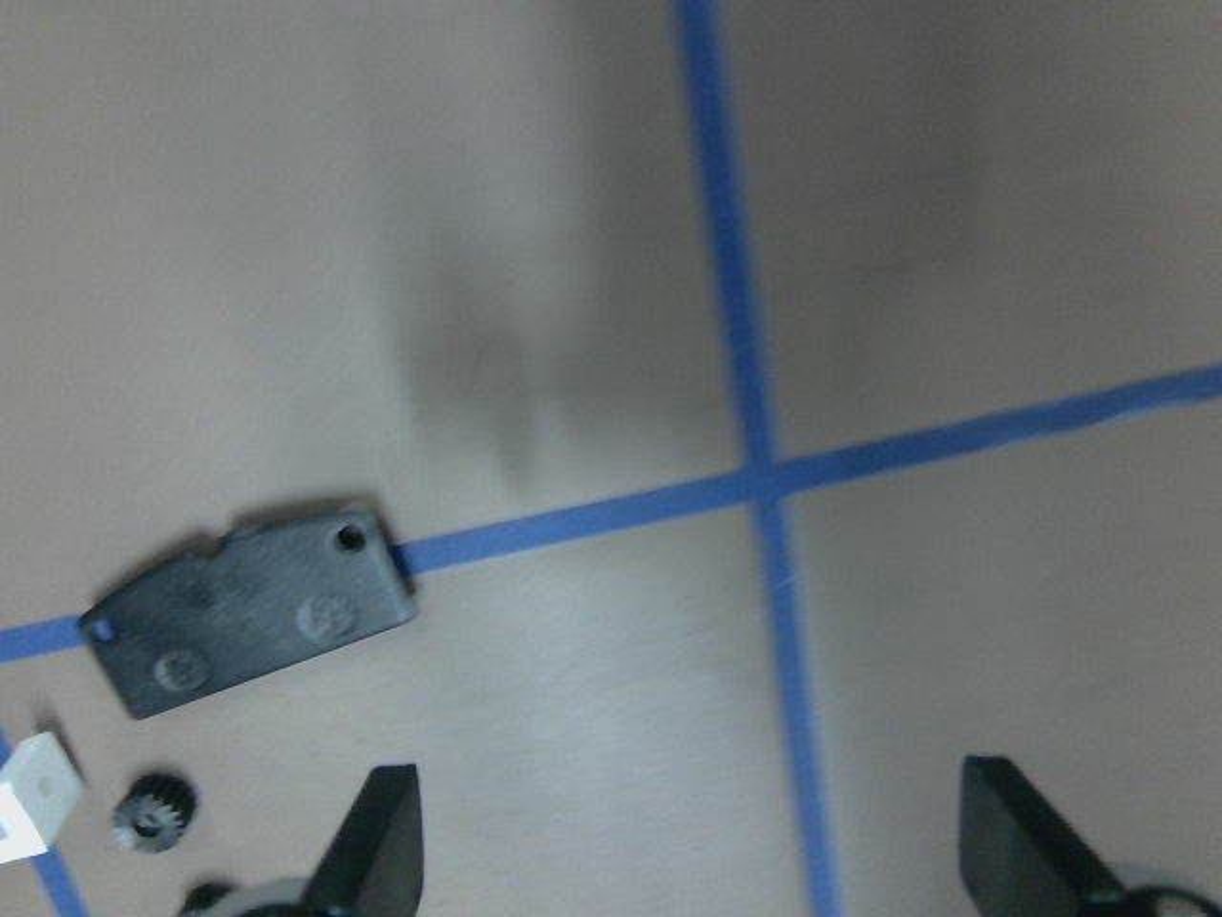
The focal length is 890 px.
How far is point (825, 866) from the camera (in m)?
0.30
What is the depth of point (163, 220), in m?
0.23
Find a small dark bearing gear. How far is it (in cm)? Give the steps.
Pixel: (149, 820)
Endpoints: (132, 848), (175, 778)
Apparent size = √((175 − 132)² + (848 − 778)²) = 82 px
Actual size ≈ 2.6 cm
Depth = focal length × actual size ÷ apparent size = 890 × 2.6 ÷ 82 = 28.2 cm
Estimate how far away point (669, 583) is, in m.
0.26
